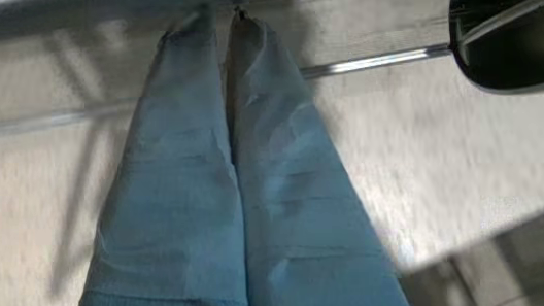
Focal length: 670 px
distance camera to the point at [498, 210] = 0.374 m
distance camera to the point at [517, 162] = 0.371 m
distance camera to the point at [448, 133] = 0.370 m
distance camera to the point at [474, 112] = 0.370 m
distance camera to the point at [533, 114] = 0.371 m
